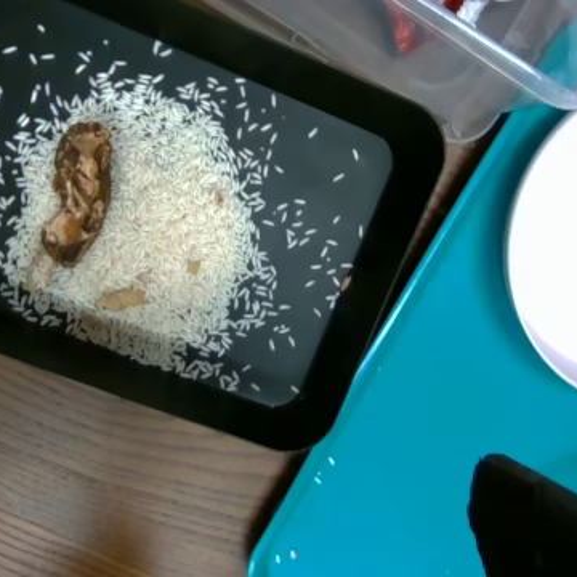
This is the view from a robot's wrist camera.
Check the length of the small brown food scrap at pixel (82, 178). roughly 7.3 centimetres
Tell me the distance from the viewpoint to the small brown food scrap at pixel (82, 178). roughly 25.6 centimetres
